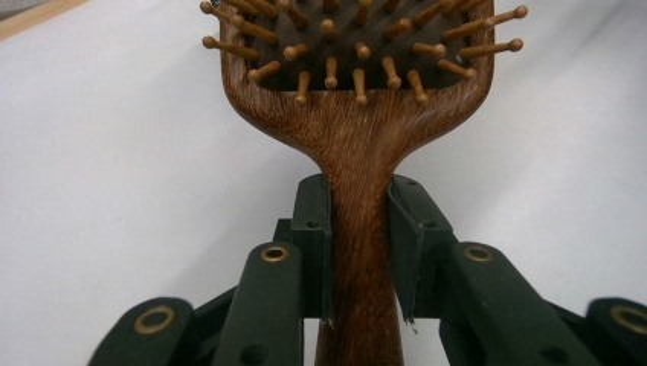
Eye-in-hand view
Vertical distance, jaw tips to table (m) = 0.05
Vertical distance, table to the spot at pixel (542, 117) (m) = 0.00
